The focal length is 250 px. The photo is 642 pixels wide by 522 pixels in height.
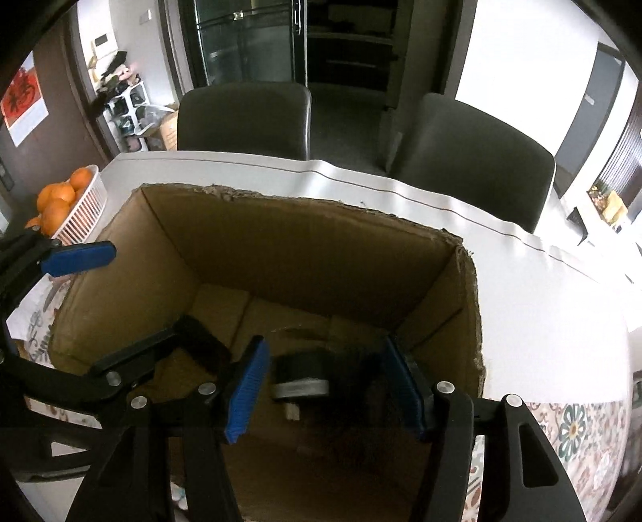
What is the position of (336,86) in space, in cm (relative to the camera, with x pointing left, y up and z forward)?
(-14.0, 230.3, 236.1)

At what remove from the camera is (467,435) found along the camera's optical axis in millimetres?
48

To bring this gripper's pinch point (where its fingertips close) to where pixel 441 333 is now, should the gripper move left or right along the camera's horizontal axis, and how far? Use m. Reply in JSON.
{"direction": "right", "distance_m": 0.064}

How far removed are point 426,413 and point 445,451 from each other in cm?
1.8

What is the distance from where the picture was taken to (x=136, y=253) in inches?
6.21

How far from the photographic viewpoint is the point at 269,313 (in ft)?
0.799

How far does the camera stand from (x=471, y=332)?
9.4 centimetres

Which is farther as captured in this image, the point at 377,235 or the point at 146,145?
the point at 146,145

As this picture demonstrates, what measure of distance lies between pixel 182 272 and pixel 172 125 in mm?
1591

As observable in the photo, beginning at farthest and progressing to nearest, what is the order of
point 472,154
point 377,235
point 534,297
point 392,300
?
point 472,154, point 534,297, point 392,300, point 377,235

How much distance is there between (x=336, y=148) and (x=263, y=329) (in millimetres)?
1662

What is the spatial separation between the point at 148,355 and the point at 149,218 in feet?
0.420

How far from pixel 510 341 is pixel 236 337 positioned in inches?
12.55

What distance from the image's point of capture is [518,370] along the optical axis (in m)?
0.216

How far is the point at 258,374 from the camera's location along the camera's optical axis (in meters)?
0.094

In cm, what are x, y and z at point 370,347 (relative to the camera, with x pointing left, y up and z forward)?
(-4.3, -6.6, 22.0)

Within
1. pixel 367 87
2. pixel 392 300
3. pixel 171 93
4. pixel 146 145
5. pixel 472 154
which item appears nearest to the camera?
pixel 392 300

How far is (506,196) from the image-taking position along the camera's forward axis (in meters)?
0.427

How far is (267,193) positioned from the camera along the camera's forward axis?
0.350 m

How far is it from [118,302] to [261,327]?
139 mm

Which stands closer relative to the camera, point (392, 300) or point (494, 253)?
point (392, 300)

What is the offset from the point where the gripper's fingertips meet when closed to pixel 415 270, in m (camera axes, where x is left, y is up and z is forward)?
(-0.054, 0.040, 0.015)

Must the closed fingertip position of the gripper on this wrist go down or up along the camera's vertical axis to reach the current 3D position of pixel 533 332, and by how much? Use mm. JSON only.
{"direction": "down", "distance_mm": 40}

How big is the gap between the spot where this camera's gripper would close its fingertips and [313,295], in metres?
0.083

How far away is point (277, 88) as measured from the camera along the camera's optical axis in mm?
357

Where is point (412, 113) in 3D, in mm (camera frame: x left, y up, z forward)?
(-474, 880, 1065)

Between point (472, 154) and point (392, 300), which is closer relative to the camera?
point (392, 300)
